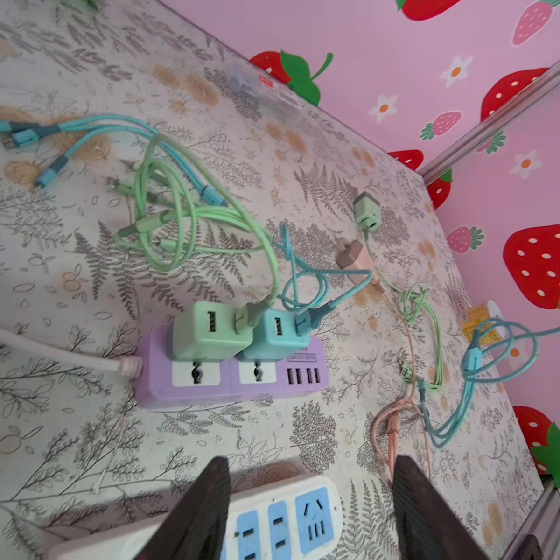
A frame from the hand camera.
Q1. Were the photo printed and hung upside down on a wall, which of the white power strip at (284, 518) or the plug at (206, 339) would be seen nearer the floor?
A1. The plug.

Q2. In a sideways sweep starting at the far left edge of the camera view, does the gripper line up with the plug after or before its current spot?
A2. Before.

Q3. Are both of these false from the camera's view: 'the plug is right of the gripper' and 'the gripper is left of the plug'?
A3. Yes.

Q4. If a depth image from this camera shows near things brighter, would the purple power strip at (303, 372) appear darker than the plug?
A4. Yes.

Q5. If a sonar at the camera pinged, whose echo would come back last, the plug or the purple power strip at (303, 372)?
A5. The purple power strip.

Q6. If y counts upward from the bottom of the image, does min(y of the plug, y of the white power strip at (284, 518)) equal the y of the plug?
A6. No.

